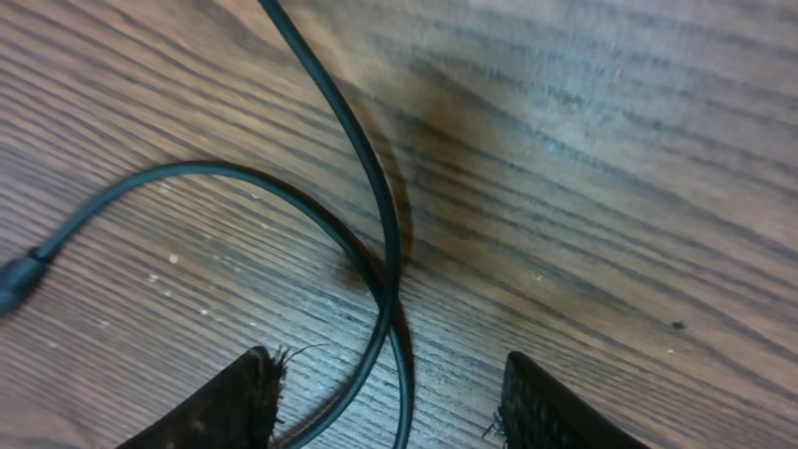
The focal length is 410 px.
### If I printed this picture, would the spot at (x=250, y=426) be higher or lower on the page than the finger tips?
Lower

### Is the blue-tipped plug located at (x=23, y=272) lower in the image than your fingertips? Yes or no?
No

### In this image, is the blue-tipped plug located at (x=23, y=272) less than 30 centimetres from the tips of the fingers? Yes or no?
Yes

